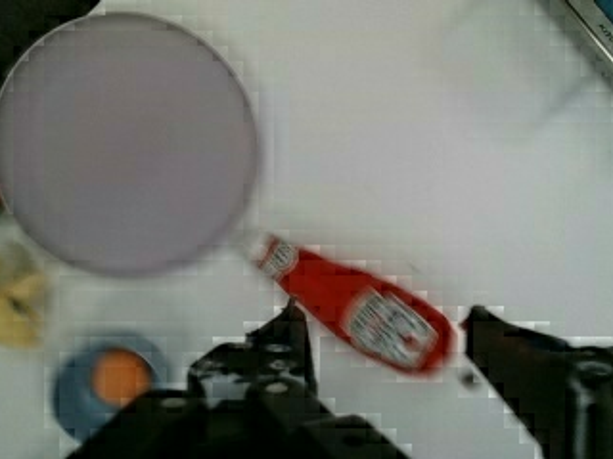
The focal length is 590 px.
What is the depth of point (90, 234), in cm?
52.9
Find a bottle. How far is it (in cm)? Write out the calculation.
Location: (374, 314)
Opposite edges: (328, 326), (361, 270)
Size in pixels = √((361 − 328)² + (326 − 270)²) = 65 px
Actual size ≈ 5.6 cm
Depth = focal length × actual size / size in pixels = 590 × 5.6 / 65 = 50.8 cm
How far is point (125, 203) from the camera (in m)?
0.531
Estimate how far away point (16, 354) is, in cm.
54.4
